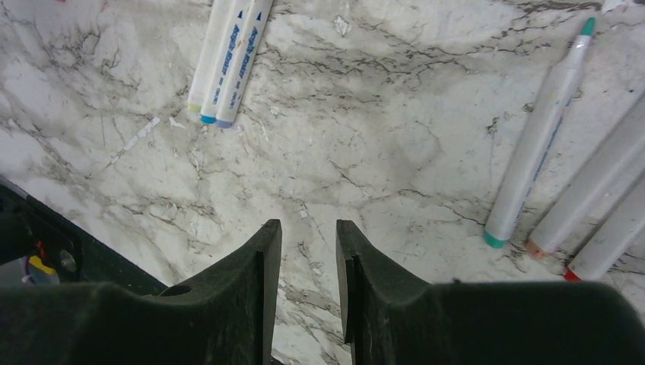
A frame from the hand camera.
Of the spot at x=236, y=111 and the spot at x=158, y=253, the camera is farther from the spot at x=158, y=253.
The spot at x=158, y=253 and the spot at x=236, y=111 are 18.6 cm apart.
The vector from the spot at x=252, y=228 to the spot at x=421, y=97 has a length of 16.0 cm.
